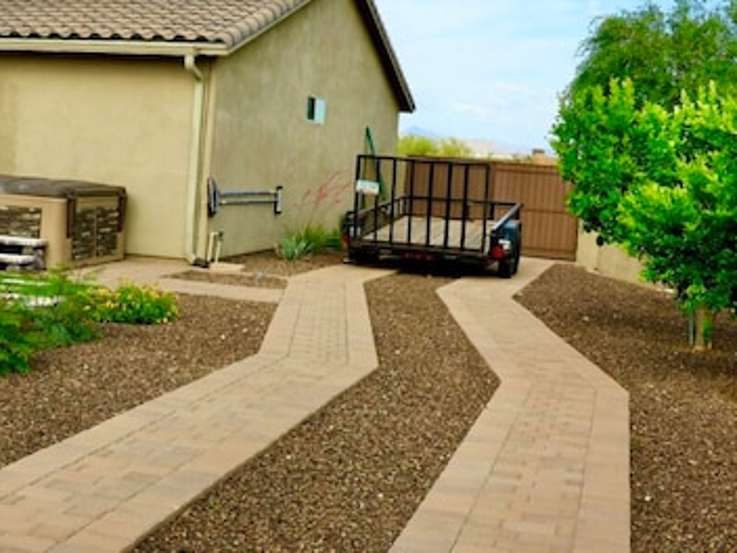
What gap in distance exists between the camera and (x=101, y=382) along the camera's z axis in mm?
7138

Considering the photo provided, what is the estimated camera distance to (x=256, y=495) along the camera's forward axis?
508cm

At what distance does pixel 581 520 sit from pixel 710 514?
2.56 feet

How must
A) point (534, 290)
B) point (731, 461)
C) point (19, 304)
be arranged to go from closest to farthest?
point (731, 461), point (19, 304), point (534, 290)

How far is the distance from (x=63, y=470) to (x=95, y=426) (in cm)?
92

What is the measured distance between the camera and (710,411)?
7.89 meters

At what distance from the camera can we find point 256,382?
7510 mm

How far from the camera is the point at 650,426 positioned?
7.25 m

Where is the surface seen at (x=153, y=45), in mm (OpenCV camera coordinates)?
(-2682, -2897, 13704)

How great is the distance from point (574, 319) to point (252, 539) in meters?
8.58

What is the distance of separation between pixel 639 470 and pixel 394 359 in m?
3.15

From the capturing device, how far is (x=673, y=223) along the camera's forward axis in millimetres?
8419

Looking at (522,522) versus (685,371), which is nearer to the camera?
(522,522)

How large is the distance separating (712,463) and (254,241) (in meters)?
11.0

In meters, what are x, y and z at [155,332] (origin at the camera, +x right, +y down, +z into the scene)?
(-1.77, 0.47, 9.22)

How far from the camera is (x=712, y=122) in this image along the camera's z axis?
26.2ft

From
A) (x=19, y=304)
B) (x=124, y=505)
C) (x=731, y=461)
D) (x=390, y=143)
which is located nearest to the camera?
(x=124, y=505)

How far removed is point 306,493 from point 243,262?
10.4 metres

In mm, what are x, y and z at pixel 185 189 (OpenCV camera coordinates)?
(-2376, -1126, 14318)

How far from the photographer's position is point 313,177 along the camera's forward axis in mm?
19209

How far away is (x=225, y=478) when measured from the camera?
521cm

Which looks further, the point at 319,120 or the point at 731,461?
the point at 319,120
